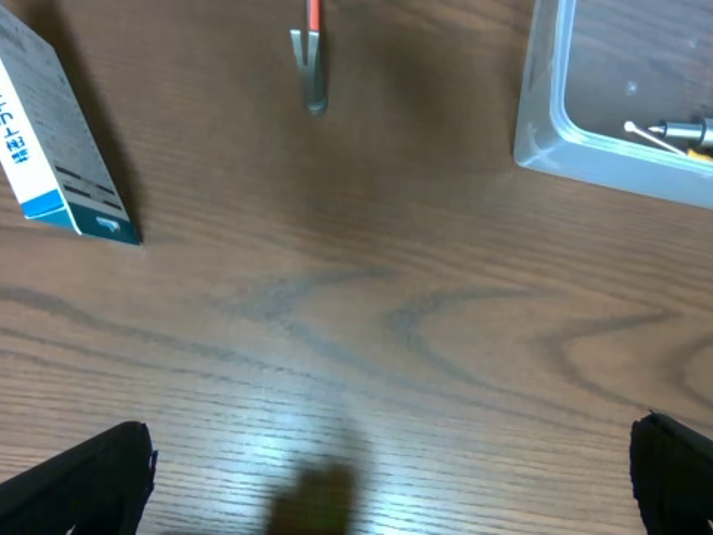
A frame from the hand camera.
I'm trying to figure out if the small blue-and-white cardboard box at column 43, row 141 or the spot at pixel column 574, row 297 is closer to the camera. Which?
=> Closer: the small blue-and-white cardboard box at column 43, row 141
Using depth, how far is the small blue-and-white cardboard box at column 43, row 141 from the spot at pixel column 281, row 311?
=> Best guess: 162 millimeters.
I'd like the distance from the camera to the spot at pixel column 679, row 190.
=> About 314 millimeters.
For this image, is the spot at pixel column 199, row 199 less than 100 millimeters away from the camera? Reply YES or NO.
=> NO
